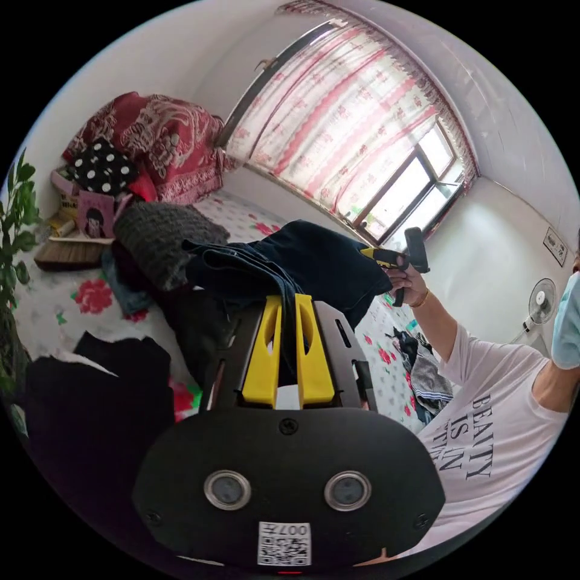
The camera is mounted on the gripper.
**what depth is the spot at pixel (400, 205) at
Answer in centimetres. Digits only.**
217.1

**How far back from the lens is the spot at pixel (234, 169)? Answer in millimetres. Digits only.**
1346

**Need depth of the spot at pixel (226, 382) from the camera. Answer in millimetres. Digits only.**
63

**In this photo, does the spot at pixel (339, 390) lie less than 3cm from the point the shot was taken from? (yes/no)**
No.

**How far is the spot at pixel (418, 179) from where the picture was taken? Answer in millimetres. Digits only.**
1845

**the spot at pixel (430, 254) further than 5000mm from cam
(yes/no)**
No.

